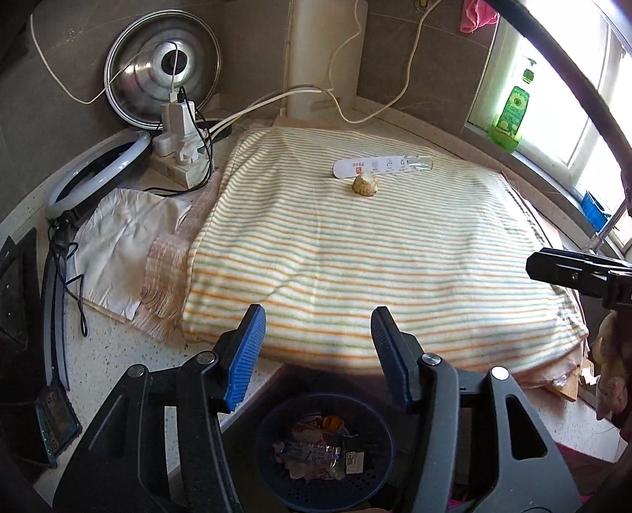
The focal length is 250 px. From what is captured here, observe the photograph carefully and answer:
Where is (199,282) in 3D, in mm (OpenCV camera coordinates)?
(-104, 23, 201)

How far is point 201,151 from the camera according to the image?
33.4 centimetres

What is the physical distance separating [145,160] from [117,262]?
18.8 cm

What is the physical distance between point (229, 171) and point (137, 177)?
7.16 inches

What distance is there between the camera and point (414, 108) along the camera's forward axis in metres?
0.549

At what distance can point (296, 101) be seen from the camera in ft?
1.506

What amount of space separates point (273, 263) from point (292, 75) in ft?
1.364

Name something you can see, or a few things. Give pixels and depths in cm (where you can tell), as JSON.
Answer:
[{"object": "long white plastic wrapper", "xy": [382, 165], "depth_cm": 37.4}, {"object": "striped cloth", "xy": [356, 252], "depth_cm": 26.7}, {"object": "dark blue trash basket", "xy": [326, 448], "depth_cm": 43.6}, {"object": "white rag", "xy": [124, 240], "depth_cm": 24.6}, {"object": "ring light", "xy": [96, 172]}, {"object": "steel lid", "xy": [164, 68], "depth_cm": 32.4}]

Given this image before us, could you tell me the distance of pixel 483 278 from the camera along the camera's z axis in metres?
0.257

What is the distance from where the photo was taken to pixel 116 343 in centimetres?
17.4

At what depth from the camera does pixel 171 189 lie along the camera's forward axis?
319 mm

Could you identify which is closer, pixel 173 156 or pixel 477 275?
pixel 477 275

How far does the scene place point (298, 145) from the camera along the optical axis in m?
0.397

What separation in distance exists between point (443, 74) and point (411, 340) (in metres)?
0.673

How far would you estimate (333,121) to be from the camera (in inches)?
22.13

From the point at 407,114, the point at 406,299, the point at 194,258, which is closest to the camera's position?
the point at 194,258

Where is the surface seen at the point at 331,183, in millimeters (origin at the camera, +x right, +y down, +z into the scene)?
(22, -102, 337)

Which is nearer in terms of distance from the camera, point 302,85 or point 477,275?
point 477,275
